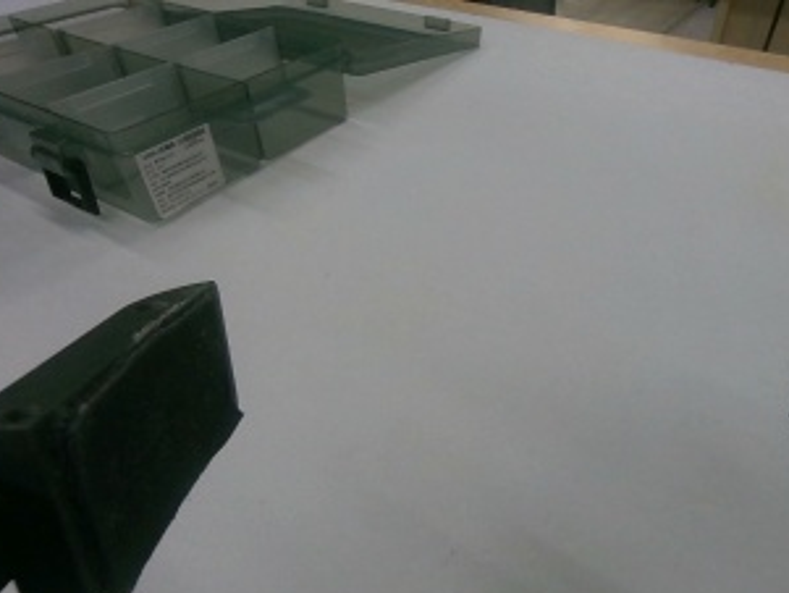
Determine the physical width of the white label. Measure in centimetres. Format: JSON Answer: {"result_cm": 3.2}
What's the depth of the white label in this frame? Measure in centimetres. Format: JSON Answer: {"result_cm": 23.3}
